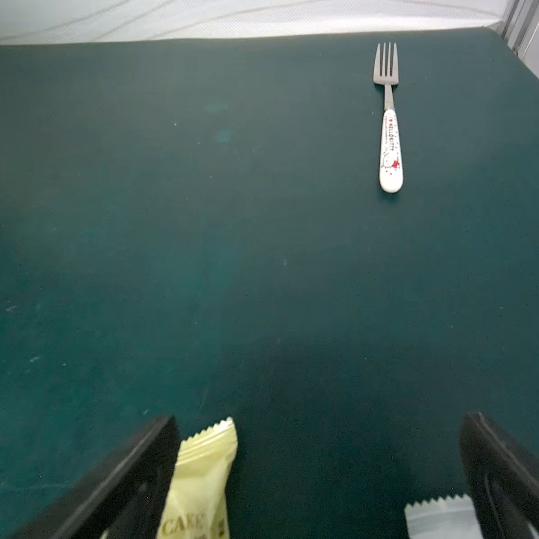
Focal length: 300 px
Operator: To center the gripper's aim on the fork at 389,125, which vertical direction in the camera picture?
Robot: Pointing the TCP at the fork at 389,125 means moving it in the image up.
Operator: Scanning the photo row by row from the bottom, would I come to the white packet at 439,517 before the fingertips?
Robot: Yes.
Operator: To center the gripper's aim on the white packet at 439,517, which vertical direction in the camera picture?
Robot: Pointing the TCP at the white packet at 439,517 means moving it in the image down.
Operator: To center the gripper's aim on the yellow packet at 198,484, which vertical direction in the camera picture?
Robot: Pointing the TCP at the yellow packet at 198,484 means moving it in the image down.
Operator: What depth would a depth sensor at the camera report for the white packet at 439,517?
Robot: Along the camera's viewing axis, the white packet at 439,517 is 11.8 centimeters out.
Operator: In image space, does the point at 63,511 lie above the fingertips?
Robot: No.
